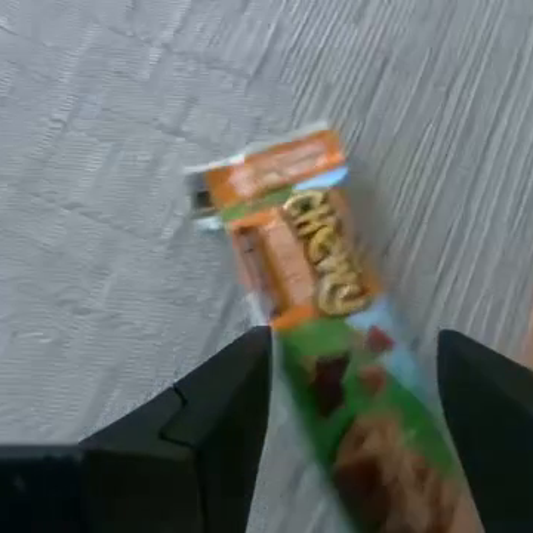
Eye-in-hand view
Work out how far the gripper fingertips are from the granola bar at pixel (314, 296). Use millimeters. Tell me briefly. Estimated at 17 millimeters.
